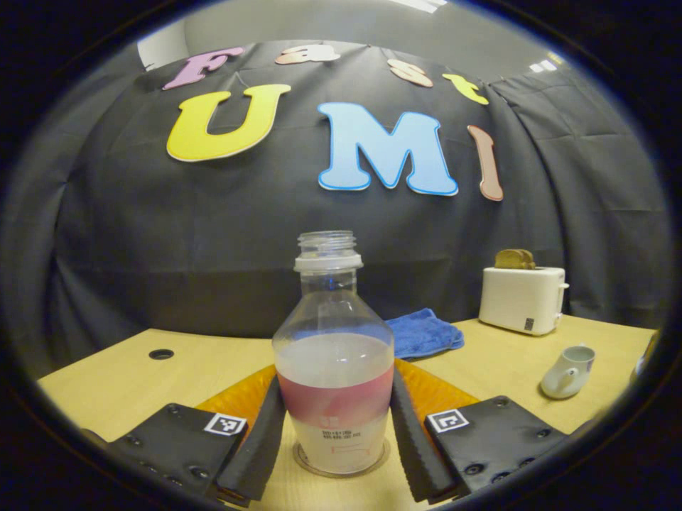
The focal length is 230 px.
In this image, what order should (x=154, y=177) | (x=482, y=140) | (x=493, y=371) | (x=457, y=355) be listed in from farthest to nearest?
(x=482, y=140)
(x=154, y=177)
(x=457, y=355)
(x=493, y=371)

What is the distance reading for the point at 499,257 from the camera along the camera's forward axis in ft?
1.630

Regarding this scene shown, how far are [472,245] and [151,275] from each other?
0.839 meters

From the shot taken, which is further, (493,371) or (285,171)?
(285,171)

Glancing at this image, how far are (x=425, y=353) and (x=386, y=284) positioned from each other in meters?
0.201

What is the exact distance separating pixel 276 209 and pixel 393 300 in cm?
35.1

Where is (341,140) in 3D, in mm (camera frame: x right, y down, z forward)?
(4, -320, 493)

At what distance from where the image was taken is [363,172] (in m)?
0.498

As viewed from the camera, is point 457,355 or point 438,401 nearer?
point 438,401

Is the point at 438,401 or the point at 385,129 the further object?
the point at 385,129

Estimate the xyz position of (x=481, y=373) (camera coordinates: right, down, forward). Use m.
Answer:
(0.231, 0.215, 0.268)

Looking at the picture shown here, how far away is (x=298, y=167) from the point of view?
476mm

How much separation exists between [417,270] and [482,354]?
0.879 feet

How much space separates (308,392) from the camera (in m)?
0.084

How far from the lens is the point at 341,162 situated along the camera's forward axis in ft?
1.608

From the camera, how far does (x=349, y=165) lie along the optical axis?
1.617 ft

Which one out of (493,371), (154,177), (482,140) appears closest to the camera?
(493,371)

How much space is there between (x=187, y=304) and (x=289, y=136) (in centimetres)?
51.9

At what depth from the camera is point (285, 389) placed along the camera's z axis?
3.64 inches

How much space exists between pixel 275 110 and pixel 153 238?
488 millimetres

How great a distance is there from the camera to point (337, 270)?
3.94 inches

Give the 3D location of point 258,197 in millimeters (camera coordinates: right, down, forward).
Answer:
(-179, -145, 460)

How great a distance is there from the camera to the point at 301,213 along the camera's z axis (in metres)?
0.474
